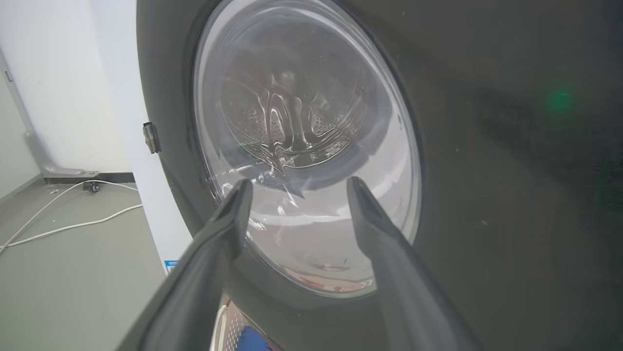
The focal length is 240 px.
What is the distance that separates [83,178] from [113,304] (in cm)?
69.4

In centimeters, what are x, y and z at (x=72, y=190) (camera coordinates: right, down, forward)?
(-102.1, 8.7, 98.8)

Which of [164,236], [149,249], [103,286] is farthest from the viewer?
[149,249]

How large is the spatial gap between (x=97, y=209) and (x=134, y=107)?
79.7 cm

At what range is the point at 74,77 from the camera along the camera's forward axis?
0.822m

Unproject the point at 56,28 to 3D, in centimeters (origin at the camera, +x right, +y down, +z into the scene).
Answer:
(-84.4, -47.7, 73.8)

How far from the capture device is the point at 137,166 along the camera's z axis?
41.6 centimetres

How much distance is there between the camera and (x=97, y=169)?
101.4 cm

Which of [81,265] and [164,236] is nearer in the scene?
[164,236]

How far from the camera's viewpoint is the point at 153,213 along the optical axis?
18.44 inches

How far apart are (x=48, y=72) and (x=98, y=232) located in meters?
0.601

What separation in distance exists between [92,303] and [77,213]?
0.470 m

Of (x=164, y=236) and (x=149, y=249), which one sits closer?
(x=164, y=236)

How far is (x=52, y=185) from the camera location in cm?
99.1

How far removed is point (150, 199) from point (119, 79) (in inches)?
8.66

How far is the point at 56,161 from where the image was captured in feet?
3.151

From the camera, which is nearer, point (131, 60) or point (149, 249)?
point (131, 60)

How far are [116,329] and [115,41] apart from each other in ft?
2.024

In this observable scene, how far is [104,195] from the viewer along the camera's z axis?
977mm

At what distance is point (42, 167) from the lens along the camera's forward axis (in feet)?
3.086

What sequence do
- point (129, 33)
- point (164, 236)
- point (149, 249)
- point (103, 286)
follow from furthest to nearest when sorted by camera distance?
point (149, 249)
point (103, 286)
point (164, 236)
point (129, 33)

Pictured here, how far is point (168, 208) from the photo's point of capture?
0.466 m

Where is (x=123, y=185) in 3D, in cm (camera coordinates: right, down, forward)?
(-83.0, 6.9, 104.7)
